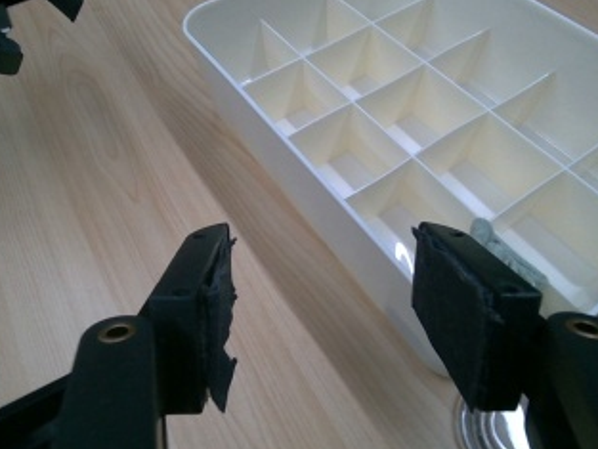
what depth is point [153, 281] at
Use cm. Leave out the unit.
26.6

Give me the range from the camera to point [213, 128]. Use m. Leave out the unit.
0.333

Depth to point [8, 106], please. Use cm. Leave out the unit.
36.0

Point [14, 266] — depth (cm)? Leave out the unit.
27.7

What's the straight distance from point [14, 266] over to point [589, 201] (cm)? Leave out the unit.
36.2

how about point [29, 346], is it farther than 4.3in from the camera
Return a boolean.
true

